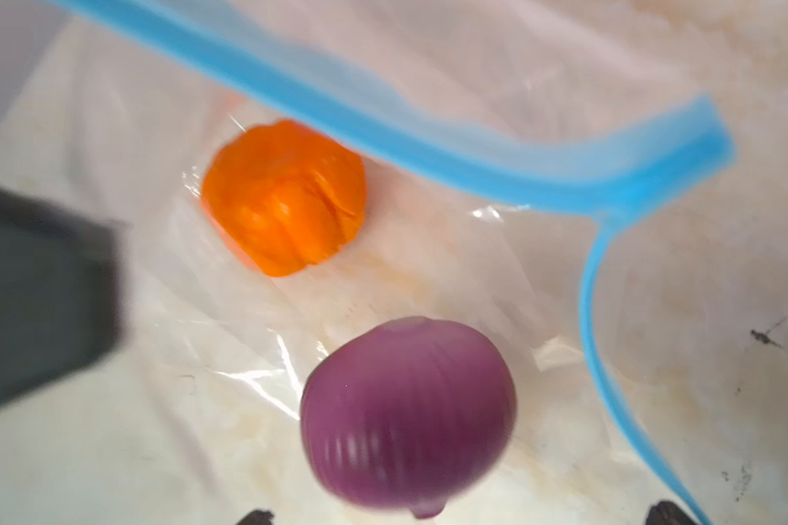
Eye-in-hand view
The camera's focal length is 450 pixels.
### Planning a pinch grasp on the purple onion near (409, 401): how wide is it? Answer in a sentence.
It's about 71 millimetres across.

### Looking at this photo, what's the depth of the purple onion near (409, 401)? Tell me briefly.
139 millimetres from the camera.

